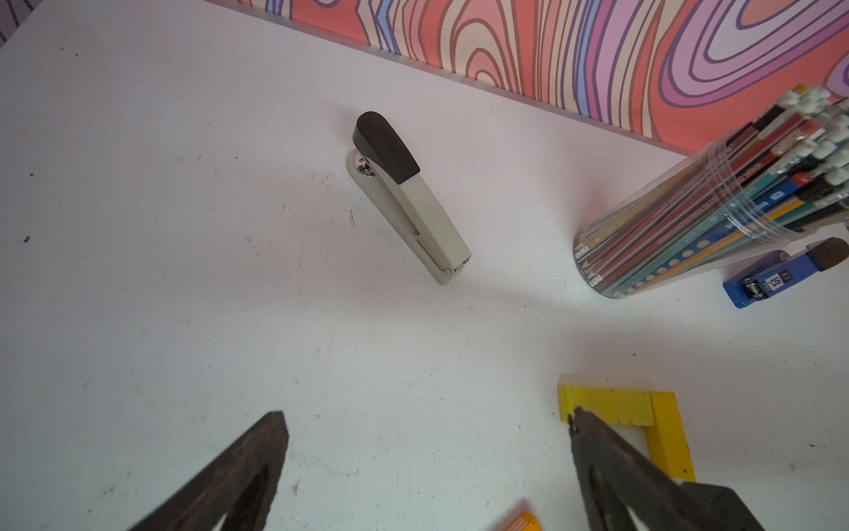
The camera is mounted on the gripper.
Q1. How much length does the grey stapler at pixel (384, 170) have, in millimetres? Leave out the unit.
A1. 139

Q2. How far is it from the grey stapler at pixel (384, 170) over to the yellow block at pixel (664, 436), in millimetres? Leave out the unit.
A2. 326

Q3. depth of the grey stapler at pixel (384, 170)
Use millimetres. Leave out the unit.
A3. 242

